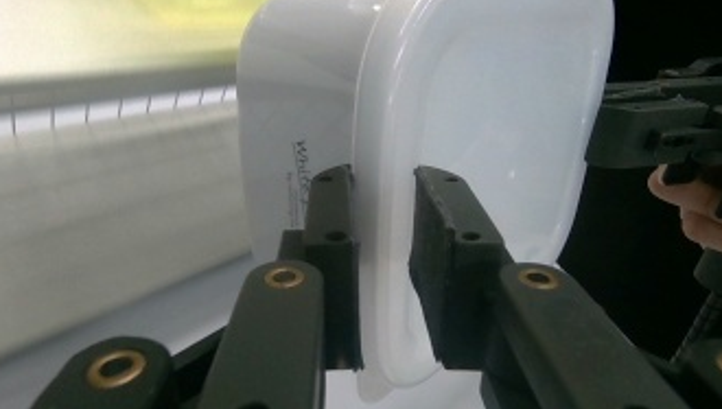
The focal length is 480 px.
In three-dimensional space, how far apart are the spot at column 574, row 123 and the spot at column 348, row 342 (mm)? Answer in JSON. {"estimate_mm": 138}
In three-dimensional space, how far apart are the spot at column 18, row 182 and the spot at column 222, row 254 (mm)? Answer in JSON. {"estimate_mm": 147}
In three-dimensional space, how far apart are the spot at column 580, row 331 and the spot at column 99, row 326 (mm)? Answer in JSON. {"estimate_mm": 317}
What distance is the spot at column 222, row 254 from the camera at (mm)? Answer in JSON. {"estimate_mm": 365}
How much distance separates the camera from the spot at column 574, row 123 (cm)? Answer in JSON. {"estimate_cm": 17.8}
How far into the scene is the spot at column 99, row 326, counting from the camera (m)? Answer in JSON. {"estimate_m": 0.302}
